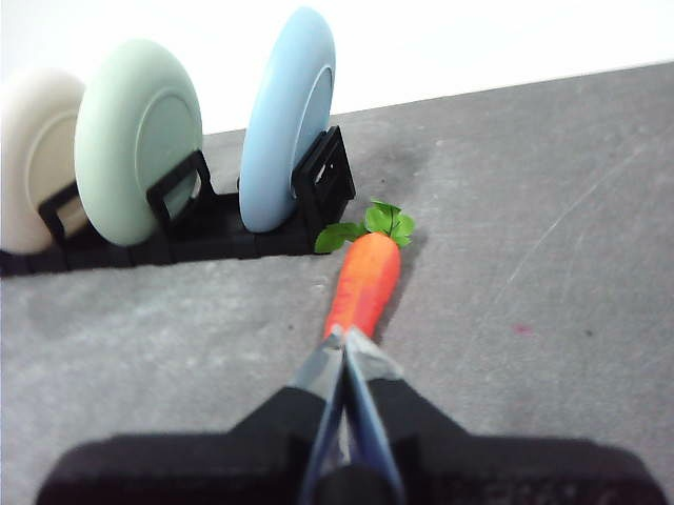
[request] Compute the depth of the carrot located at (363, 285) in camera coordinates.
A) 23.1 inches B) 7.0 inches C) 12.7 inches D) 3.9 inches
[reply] C
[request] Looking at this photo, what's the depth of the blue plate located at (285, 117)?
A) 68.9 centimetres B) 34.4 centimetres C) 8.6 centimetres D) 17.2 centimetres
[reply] B
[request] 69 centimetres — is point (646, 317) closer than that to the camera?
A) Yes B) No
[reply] A
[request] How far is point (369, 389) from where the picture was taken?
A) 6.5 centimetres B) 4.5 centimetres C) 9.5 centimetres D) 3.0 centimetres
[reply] C
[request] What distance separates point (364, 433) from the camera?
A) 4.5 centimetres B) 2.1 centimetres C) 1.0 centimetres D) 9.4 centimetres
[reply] D
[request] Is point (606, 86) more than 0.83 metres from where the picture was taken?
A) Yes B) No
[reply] B
